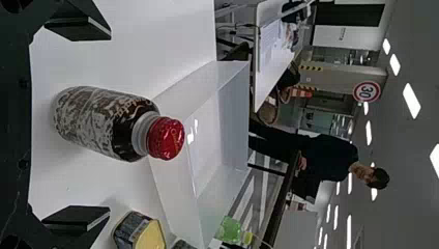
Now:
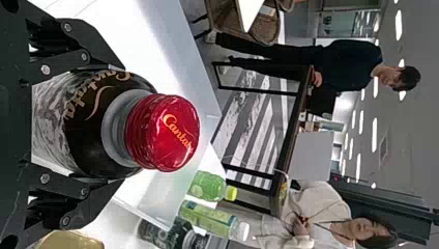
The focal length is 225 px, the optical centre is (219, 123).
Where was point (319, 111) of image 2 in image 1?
[303, 194]
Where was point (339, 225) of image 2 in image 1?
out of view
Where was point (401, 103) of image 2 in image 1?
[372, 203]
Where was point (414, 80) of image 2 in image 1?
[385, 179]
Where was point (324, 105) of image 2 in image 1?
[308, 189]
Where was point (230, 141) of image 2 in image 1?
hidden
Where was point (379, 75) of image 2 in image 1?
[356, 170]
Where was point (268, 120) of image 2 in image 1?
[247, 199]
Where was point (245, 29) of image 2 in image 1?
[255, 110]
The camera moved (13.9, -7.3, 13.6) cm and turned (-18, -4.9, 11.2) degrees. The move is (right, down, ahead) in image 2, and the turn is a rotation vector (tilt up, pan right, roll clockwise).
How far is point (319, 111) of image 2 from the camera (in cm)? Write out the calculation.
In image 1: (303, 194)
Lens distortion: small
Corrected for the turn = (303, 194) rotated by (18, 4.9, -11.2) degrees = (328, 103)
Shift in x = 328 − 319 = 9 px, too small to triangulate
Depth ≈ 185.9 cm
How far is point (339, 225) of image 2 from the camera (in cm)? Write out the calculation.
In image 1: out of view, so can't triangulate
Depth ≈ 145.6 cm
